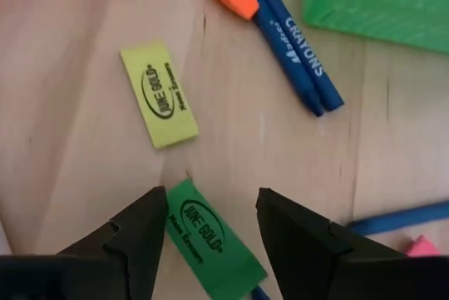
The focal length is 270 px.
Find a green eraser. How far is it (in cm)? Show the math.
Pixel: (214, 237)
Opposite edges: (185, 260), (230, 226)
Apparent span = √((230 - 185)² + (260 - 226)²) = 56 px
Actual span ≈ 2.3 cm
Depth = focal length · actual span / apparent span = 270 · 2.3 / 56 = 11.1 cm
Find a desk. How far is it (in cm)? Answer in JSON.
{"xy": [74, 99], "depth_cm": 11.4}
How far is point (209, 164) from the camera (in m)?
0.12
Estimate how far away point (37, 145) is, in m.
0.11
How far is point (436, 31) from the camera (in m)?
0.12
